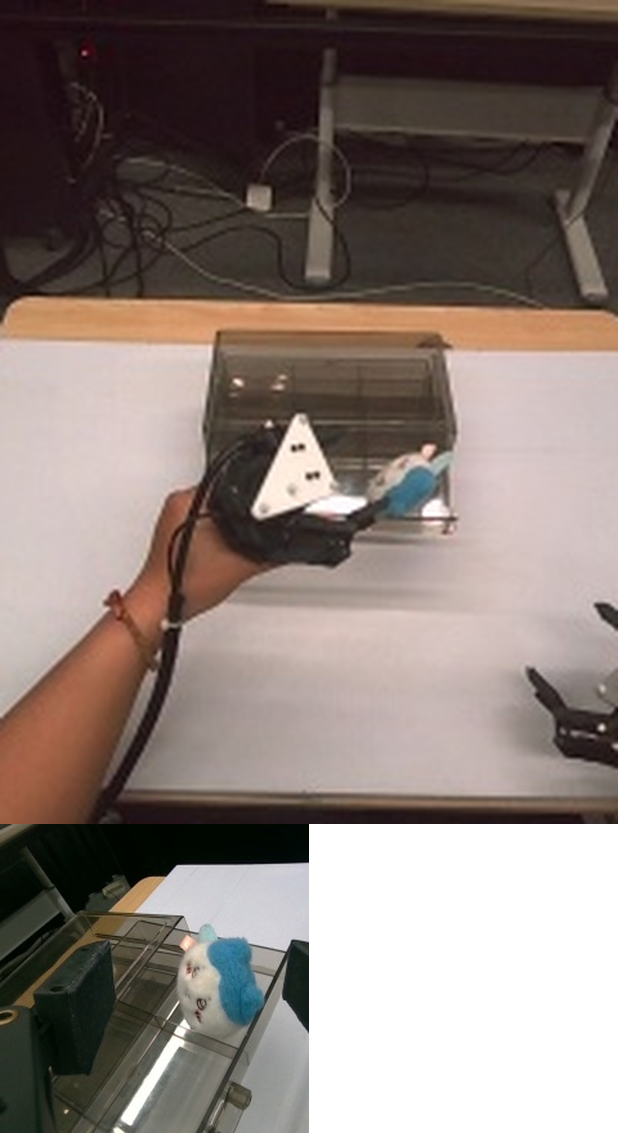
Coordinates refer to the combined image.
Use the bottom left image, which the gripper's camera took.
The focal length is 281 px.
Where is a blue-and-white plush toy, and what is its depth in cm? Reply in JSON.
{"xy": [218, 986], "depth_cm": 16.2}
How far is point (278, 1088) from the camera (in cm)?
21.6
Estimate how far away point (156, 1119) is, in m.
0.227
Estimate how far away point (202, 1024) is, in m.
0.171
